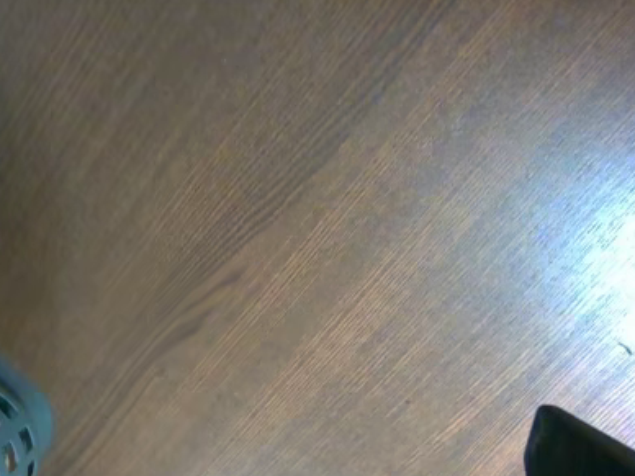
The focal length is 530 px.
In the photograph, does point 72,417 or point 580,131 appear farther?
point 72,417

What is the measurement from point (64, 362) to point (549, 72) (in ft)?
1.295

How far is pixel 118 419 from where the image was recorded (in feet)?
1.298

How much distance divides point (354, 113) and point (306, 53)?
50mm

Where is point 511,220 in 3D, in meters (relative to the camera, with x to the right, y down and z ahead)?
(0.125, -0.012, 0.362)

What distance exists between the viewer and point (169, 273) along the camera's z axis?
0.376 m

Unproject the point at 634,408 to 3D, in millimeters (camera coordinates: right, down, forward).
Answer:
(210, 114, 378)

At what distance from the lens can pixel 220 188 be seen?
14.41 inches

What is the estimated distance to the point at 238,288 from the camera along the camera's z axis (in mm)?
376

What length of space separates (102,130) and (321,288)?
0.629ft

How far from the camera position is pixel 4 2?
1.156 ft

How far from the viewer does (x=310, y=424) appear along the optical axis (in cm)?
39.0

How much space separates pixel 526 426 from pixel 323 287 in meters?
0.169

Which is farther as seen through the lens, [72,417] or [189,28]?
[72,417]

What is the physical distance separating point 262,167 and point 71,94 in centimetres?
14.7

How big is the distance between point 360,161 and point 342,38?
0.080 meters

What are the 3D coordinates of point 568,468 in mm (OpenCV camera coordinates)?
(39, 36, 87)

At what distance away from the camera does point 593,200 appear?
35.8cm

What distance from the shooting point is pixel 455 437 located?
1.268 feet

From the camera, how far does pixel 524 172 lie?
357 millimetres

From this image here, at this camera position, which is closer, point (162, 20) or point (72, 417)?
point (162, 20)
